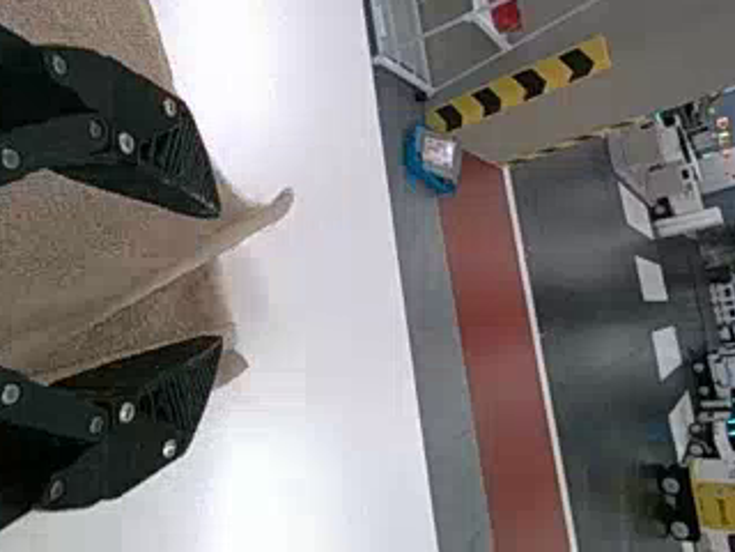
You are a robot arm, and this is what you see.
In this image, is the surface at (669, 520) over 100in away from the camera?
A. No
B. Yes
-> B. Yes
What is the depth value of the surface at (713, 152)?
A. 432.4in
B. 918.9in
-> A. 432.4in
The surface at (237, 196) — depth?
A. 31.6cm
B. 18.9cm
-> A. 31.6cm
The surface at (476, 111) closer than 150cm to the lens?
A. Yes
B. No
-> B. No
